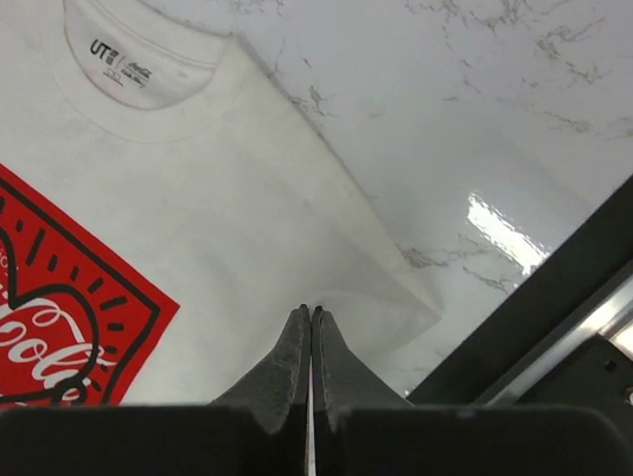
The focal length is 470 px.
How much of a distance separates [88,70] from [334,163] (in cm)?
19.4

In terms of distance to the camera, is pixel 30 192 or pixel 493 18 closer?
pixel 493 18

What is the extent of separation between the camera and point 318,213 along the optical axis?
0.304m

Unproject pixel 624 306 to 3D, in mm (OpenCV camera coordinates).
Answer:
(178, 40, 263)

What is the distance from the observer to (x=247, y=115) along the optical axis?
31.0cm

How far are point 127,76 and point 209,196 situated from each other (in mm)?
103

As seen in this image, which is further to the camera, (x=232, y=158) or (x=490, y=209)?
(x=232, y=158)

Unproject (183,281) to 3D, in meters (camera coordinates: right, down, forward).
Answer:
(-0.096, 0.032, 0.333)

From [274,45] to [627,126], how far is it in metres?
0.213

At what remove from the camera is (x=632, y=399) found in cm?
25.8

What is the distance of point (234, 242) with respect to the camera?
12.61 inches

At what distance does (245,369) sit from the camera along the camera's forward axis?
0.328 m

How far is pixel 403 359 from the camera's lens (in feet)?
0.979

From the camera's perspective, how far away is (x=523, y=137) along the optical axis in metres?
0.269

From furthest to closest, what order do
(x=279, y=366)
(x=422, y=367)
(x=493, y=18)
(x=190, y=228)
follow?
(x=190, y=228), (x=422, y=367), (x=493, y=18), (x=279, y=366)

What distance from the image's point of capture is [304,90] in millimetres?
299

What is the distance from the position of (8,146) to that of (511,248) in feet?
1.227

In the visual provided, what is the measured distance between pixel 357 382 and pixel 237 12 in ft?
0.935

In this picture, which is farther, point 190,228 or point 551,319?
point 190,228

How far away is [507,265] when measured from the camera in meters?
0.277

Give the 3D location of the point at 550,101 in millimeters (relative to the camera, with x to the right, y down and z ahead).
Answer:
(133, -77, 264)

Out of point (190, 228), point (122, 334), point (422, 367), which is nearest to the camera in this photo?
point (422, 367)

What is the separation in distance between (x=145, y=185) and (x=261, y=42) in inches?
5.04
